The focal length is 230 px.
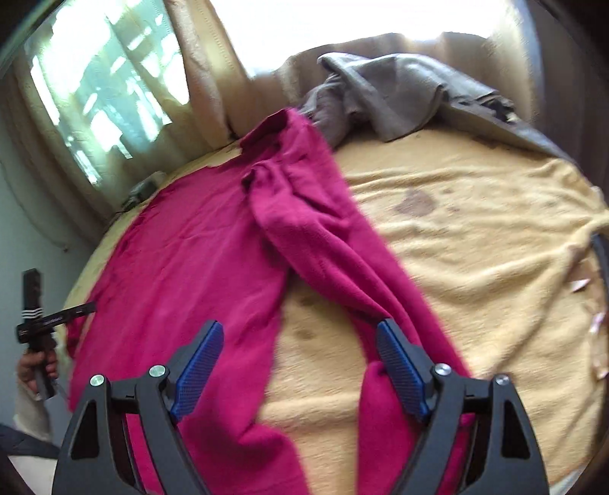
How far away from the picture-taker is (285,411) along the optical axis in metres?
0.12

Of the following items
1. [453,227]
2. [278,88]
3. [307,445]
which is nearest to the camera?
[307,445]

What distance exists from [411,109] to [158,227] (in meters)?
0.45

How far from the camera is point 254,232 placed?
22.4cm

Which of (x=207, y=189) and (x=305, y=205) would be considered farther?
(x=207, y=189)

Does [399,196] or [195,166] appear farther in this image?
[195,166]

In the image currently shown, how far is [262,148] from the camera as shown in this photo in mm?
357

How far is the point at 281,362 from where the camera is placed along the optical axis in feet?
0.46

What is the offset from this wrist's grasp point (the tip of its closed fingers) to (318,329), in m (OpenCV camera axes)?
(0.011, 0.009, 0.016)

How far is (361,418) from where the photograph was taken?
9.3cm

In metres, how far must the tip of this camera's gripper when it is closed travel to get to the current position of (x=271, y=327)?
0.04

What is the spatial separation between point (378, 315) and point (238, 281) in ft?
0.38

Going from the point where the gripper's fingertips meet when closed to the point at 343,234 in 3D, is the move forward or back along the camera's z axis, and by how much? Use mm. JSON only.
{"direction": "forward", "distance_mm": 40}

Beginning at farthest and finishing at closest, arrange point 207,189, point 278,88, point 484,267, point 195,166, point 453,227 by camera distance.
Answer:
point 195,166, point 278,88, point 207,189, point 453,227, point 484,267

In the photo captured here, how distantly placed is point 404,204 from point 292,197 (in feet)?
0.33

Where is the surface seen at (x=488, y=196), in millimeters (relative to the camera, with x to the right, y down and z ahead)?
(175, -57, 160)

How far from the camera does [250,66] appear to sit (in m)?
0.39

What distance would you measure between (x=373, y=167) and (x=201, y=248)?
217mm

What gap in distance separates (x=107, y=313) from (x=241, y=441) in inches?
11.07

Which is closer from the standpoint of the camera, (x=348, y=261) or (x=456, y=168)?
(x=348, y=261)

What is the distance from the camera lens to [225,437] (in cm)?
10.0

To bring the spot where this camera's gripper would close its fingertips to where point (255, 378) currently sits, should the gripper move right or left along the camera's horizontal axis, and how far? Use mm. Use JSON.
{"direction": "left", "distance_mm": 29}

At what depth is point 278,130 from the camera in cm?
33.3

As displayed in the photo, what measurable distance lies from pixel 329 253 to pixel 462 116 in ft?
0.90

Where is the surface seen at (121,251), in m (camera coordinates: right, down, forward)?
(-0.342, -0.012, 0.357)

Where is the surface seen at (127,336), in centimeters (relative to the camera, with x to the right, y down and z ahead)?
(-19.0, 8.7, 19.7)

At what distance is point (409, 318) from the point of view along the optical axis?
11.5 cm
